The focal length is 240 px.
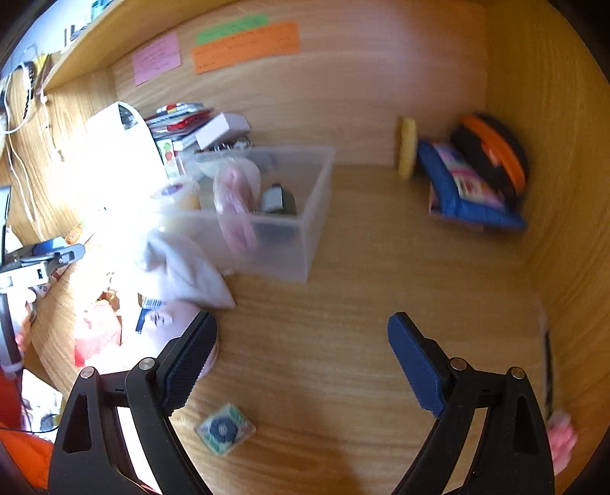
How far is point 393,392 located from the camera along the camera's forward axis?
13.4cm

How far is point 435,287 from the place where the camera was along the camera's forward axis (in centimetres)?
19.4

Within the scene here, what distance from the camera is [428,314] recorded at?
0.175 metres

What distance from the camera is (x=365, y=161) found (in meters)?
0.394

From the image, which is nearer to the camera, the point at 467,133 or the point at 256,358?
the point at 256,358

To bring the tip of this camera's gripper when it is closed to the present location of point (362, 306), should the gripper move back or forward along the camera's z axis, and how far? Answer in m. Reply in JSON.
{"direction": "forward", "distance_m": 0.062}

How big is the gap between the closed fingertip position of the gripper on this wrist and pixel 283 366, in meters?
0.059

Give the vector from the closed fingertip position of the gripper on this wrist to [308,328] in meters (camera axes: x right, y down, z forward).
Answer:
(0.004, 0.025, 0.053)

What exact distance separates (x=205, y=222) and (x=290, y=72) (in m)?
0.306

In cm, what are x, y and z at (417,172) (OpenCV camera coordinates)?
(19.8, -13.6, 35.3)

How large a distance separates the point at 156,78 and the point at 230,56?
19.2cm

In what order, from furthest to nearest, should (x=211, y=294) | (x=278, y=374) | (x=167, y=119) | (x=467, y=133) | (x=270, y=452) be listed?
(x=167, y=119)
(x=467, y=133)
(x=211, y=294)
(x=278, y=374)
(x=270, y=452)

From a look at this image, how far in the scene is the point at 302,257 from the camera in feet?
0.623

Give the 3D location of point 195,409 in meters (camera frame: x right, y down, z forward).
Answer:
(-0.079, 0.118, 0.133)

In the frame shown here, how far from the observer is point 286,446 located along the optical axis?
11.4cm

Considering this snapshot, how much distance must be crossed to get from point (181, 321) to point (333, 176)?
316mm

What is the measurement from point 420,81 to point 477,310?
34.4 cm

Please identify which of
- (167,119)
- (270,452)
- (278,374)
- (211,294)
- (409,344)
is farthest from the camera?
(167,119)

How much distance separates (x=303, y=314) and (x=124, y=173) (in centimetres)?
42.5

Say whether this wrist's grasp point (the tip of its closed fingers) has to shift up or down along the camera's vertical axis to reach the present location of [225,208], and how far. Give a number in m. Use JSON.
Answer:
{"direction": "up", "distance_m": 0.080}

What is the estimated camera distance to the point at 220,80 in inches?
13.01

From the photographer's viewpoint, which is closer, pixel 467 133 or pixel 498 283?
pixel 498 283

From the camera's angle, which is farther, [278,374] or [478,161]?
[478,161]

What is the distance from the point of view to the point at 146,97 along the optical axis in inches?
14.13

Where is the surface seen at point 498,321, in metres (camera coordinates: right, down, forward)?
(0.182, 0.065, 0.153)

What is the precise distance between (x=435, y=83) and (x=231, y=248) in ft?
1.290

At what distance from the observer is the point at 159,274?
158 millimetres
